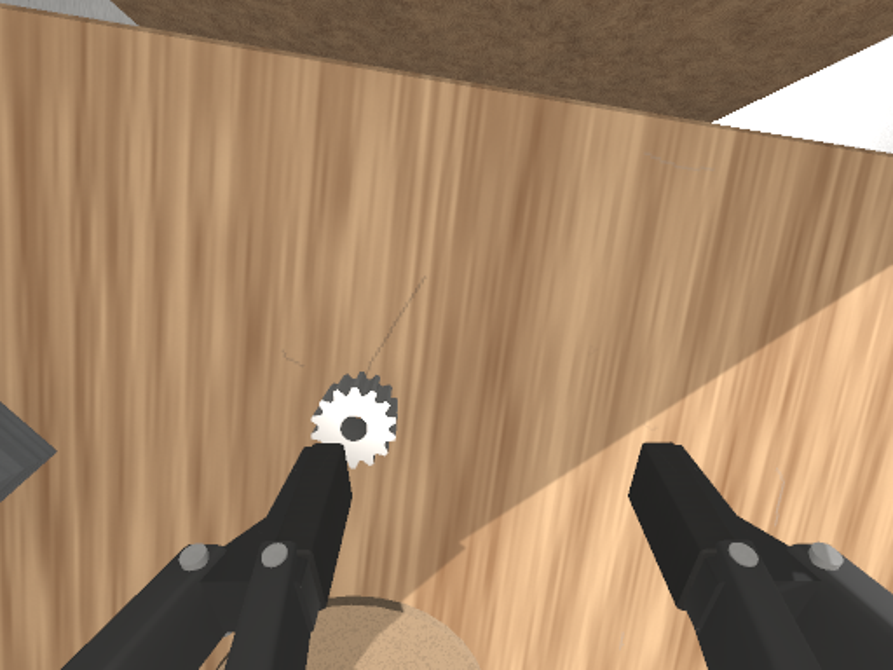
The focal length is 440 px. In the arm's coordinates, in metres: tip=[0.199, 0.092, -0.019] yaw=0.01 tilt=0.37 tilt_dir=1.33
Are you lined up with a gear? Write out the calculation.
Gear: pixel (354, 426)
Spot straight below the gripper: (475, 433)
Error right in the picture ~ -0.037 m
Error up in the picture ~ 0.006 m
Picture right, in the arm's axes = (cos(yaw), sin(yaw)) = (cos(0.01), sin(0.01)) = (1.000, 0.010)
Picture up, in the arm's axes = (-sin(yaw), cos(yaw)) = (-0.010, 1.000)
Move = error right * picture right + error up * picture up = -0.037 * (1.000, 0.010) + 0.006 * (-0.010, 1.000) = (-0.037, 0.006) m
Goal = tip + move = (0.199, 0.092) + (-0.037, 0.006) = (0.162, 0.098) m
Length of the move = sqrt((-0.037)**2 + 0.006**2) = 0.037 m
Lined up (within 0.02 m)? 0.037 >= 0.02, so no
